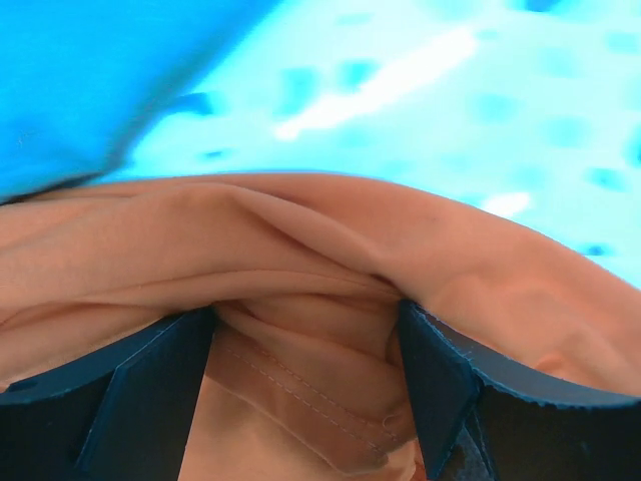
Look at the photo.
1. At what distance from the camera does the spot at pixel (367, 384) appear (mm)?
About 133 millimeters.
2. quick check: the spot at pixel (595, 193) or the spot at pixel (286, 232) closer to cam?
The nearer one is the spot at pixel (286, 232).
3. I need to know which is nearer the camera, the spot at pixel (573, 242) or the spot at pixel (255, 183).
The spot at pixel (255, 183) is the nearer one.
